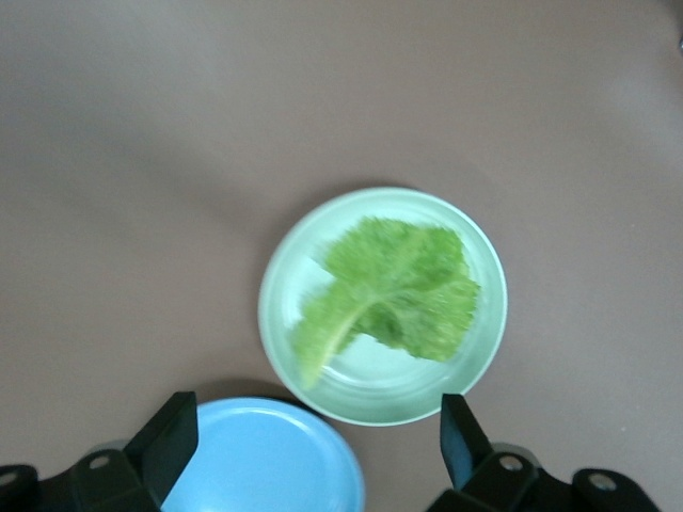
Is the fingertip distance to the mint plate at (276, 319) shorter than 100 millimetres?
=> no
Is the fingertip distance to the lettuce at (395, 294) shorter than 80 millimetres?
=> no
